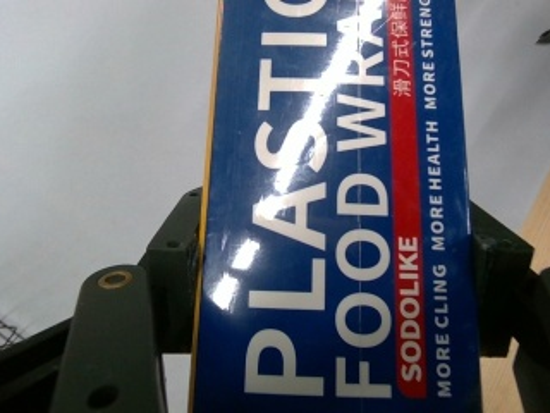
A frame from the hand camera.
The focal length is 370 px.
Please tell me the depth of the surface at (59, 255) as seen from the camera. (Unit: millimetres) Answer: I'd estimate 218 mm.
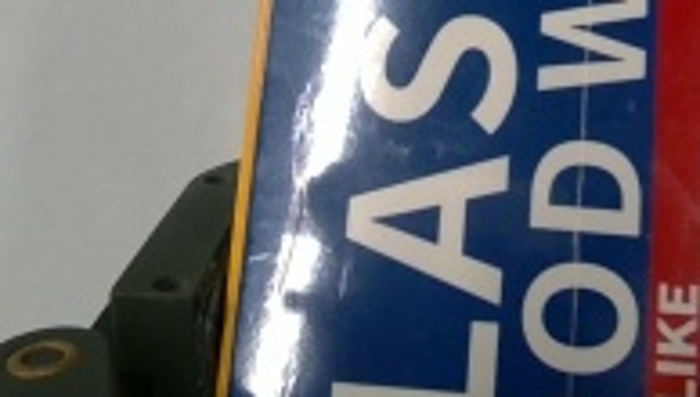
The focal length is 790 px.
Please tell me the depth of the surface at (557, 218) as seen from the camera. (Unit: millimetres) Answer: I'd estimate 72 mm.
